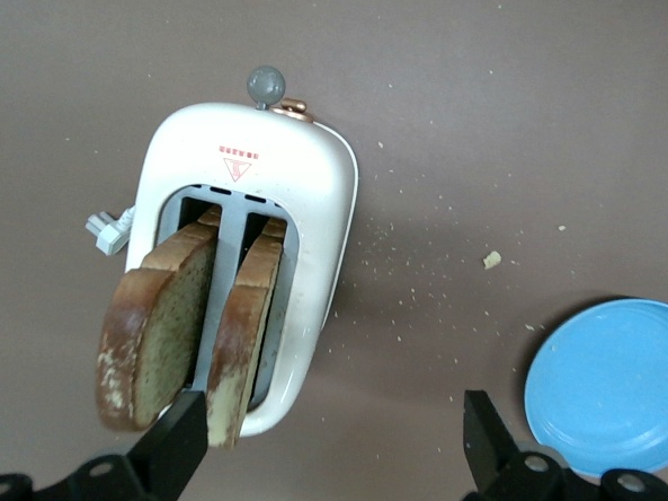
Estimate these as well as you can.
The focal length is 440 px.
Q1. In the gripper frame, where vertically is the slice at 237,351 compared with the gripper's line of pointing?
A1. up by 0.4cm

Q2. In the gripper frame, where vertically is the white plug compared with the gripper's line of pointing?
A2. up by 4.3cm

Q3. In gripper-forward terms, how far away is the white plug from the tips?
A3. 24.2cm

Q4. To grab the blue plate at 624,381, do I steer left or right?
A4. right

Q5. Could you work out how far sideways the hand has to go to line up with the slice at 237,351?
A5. left by 5.0cm

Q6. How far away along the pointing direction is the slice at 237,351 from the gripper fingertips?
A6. 4.1cm

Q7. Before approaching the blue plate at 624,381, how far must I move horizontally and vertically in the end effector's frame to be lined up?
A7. right by 28.2cm, down by 11.6cm

